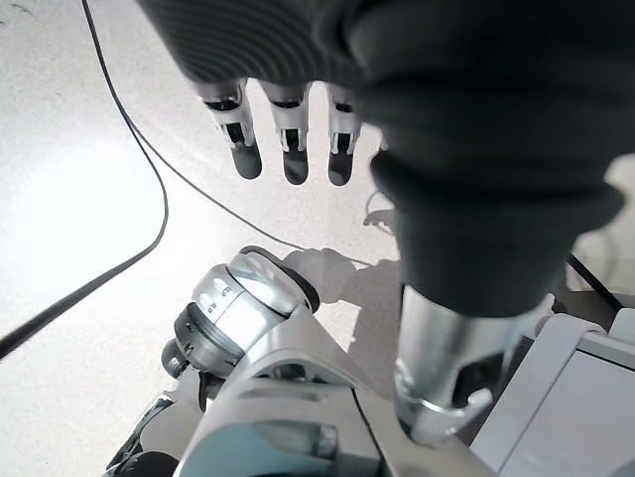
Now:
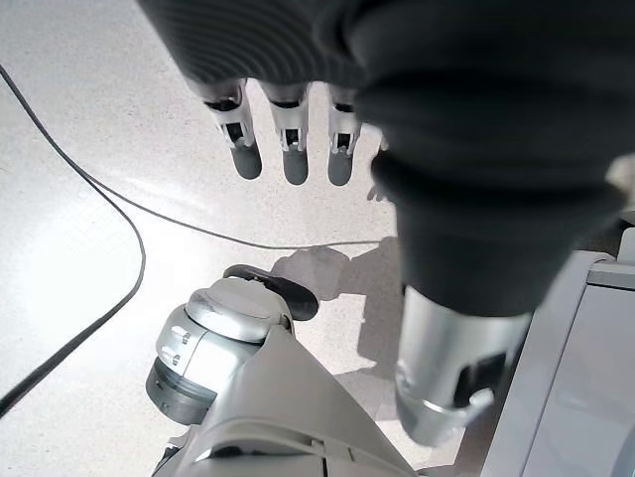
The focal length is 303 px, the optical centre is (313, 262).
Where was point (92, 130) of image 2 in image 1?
[156, 85]
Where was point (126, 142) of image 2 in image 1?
[184, 105]
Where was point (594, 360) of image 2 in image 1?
[567, 422]
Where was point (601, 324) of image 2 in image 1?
[581, 391]
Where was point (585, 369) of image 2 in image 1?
[557, 429]
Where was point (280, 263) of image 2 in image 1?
[293, 256]
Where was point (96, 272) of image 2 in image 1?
[123, 217]
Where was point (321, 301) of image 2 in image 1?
[323, 302]
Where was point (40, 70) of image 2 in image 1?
[123, 16]
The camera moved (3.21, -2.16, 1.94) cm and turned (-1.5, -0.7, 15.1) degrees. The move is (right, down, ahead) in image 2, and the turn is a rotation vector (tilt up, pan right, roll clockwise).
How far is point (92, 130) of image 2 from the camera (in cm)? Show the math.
Match in image 1: (156, 85)
Lens distortion: small
Corrected for the turn = (156, 85) rotated by (1.5, 0.7, -15.1) degrees = (117, 123)
Shift in x = 117 − 92 = 25 px
Pixels from centre = 117 − 313 = -196 px
Depth = (focal length × move right − pixels from centre × move ahead) ÷ shift = (303 × 3.21 − (-196) × 1.94) ÷ 25 = (972.63 − (-380.24)) ÷ 25 = 1352.87 ÷ 25 = 54.1 cm
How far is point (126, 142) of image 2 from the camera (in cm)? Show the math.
Match in image 1: (184, 105)
Lens distortion: small
Corrected for the turn = (184, 105) rotated by (1.5, 0.7, -15.1) degrees = (149, 135)
Shift in x = 149 − 126 = 23 px
Pixels from centre = 149 − 313 = -164 px
Depth = (focal length × move right − pixels from centre × move ahead) ÷ shift = (303 × 3.21 − (-164) × 1.94) ÷ 23 = (972.63 − (-318.16)) ÷ 23 = 1290.79 ÷ 23 = 56.1 cm
